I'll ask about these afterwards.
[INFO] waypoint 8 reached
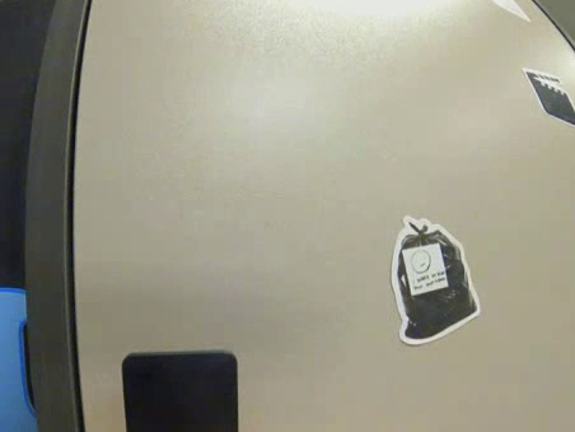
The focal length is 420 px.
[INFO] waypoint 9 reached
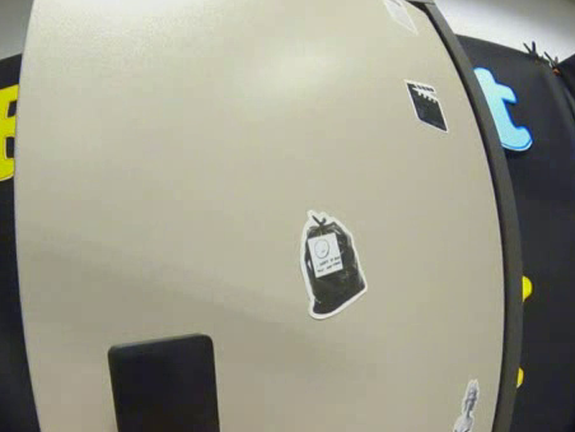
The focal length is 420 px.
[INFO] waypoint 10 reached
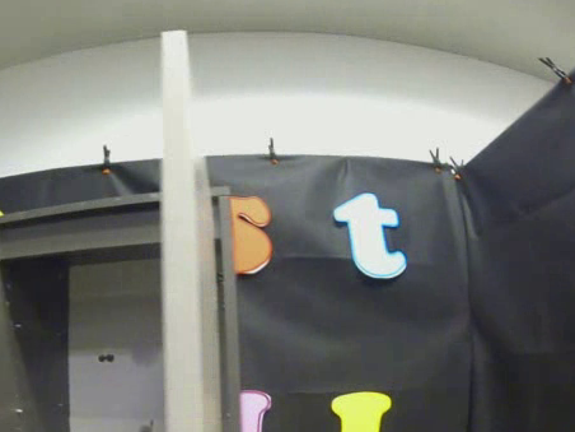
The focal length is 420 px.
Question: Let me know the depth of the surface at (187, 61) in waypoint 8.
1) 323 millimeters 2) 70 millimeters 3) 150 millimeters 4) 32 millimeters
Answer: 3)

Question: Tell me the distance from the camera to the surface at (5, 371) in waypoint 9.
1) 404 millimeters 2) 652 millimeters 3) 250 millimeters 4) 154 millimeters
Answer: 2)

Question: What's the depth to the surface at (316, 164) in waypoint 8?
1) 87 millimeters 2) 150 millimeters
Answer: 2)

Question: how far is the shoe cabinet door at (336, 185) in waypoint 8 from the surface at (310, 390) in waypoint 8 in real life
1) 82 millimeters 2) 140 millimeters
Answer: 1)

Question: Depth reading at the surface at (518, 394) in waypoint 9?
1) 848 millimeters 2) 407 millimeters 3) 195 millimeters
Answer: 1)

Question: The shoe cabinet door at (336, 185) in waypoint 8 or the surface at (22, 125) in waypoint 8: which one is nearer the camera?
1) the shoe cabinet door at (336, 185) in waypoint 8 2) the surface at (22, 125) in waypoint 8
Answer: 1)

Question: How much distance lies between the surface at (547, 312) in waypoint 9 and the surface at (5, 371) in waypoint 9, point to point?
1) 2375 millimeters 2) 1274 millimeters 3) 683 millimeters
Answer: 2)

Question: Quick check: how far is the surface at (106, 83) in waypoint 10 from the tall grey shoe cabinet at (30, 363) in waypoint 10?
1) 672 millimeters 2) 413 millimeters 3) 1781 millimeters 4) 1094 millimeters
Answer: 4)

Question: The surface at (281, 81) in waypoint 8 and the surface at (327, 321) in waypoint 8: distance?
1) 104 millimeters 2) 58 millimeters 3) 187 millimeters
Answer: 1)

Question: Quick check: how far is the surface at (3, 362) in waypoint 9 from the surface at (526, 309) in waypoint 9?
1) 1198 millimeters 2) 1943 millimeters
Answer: 1)

